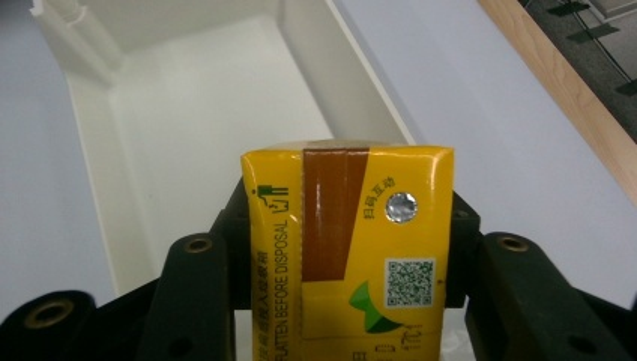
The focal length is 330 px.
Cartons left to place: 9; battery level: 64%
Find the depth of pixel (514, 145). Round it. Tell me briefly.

Roughly 12 in from the viewpoint.

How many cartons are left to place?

There are 9 cartons left to place.

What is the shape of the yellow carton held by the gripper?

A rectangular box

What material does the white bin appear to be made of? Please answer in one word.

Plastic

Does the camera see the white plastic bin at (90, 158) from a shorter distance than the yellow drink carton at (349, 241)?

no

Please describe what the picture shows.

A black gripper is holding a yellow and brown drink carton in front of an empty white bin on a pale surface.

